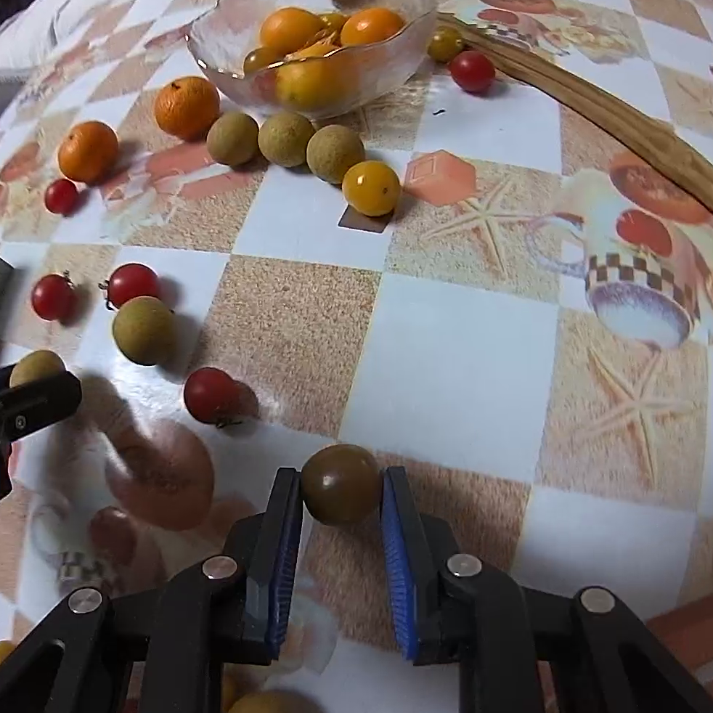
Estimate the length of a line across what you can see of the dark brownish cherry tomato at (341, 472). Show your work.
True span ≈ 2.2 cm
Opposite edges: (341, 443), (341, 526)
Span in the image = 526 - 443 = 83 px
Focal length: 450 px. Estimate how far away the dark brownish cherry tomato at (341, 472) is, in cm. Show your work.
Depth = focal length × true span / span in the image = 450 × 2.2 / 83 = 11.9 cm
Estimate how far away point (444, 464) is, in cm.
13.6
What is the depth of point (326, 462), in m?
0.114
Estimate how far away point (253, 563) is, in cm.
7.7
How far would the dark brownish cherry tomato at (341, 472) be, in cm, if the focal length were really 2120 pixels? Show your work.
Depth = focal length × true span / span in the image = 2120 × 2.2 / 83 = 56.2 cm
